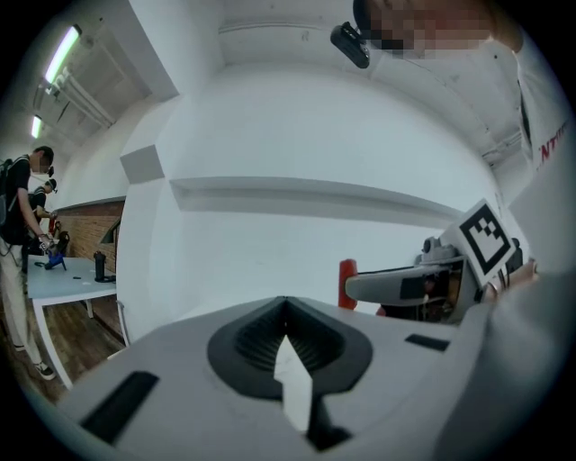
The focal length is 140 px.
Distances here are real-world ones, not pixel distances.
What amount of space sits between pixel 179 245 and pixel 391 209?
1443mm

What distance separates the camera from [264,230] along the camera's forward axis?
0.766 metres

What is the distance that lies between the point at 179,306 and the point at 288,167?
107.6cm

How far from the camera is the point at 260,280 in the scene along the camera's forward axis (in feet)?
2.359

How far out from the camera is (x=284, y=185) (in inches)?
28.92

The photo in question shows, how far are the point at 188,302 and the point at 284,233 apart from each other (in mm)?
748

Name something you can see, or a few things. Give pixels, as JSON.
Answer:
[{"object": "meat", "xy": [347, 268]}]

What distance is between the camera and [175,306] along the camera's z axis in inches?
26.10

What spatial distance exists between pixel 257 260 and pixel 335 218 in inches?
20.38

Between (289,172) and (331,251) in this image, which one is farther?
(331,251)

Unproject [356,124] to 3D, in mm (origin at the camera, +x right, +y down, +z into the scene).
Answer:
(478, -739, 740)

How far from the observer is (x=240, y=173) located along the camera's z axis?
25.44 inches

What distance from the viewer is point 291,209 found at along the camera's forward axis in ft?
2.599

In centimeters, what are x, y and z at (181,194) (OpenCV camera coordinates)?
(-71.4, -24.7, 75.6)

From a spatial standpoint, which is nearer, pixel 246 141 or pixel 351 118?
pixel 246 141

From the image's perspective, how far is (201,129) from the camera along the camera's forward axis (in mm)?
697

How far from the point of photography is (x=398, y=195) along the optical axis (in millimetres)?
701

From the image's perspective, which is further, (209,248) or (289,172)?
(209,248)
